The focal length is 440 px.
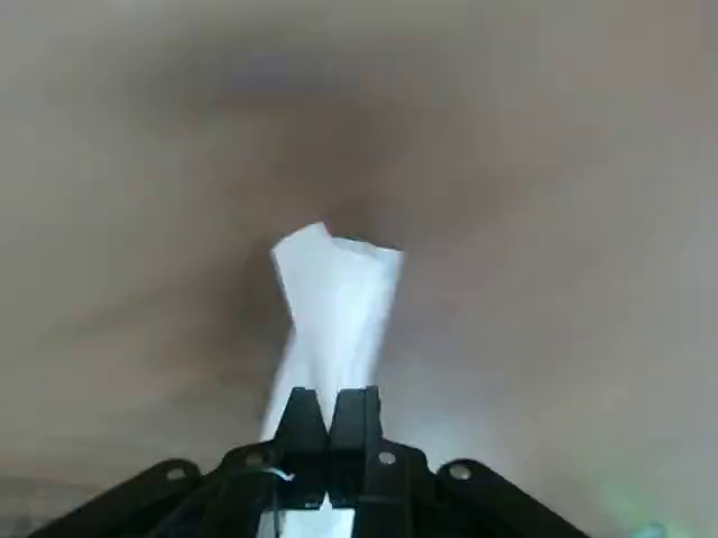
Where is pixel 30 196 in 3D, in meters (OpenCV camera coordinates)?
(-0.111, -0.026, 0.144)

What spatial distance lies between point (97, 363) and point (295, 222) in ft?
0.352

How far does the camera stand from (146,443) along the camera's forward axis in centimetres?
21.4

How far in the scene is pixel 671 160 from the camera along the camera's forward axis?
0.177m

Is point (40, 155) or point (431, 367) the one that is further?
point (431, 367)

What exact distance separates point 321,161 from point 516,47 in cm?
7.6

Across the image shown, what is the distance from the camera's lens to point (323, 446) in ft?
0.360

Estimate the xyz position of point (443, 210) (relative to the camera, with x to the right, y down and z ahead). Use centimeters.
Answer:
(3.2, -2.5, 17.2)

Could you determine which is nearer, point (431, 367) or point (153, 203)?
point (153, 203)

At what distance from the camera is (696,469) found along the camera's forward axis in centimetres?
31.9

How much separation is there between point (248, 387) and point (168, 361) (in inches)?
1.49

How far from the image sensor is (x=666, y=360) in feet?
0.806

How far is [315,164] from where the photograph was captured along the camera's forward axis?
0.506ft

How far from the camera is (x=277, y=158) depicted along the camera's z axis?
151mm

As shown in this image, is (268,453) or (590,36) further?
(590,36)

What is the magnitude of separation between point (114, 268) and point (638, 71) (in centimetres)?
20.6

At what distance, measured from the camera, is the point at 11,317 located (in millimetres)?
167
